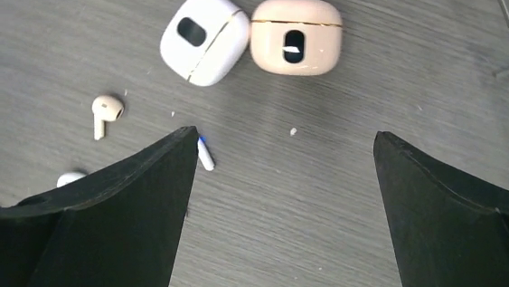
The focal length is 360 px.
How far does the hand need to go straight ahead to be even with the peach case at <296, 35>, in inches? No need to be exact. Answer in JSON. -> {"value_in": 3}
How far does the hand need to go straight ahead to be even with the white case at <204, 37>, in inches? No need to be exact. Answer in JSON. -> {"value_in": 3}
How far does the hand need to go straight ahead to be even with the tiny stemmed earbuds at <106, 112>, in inches? No need to be exact. Answer in JSON. -> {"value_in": 2}
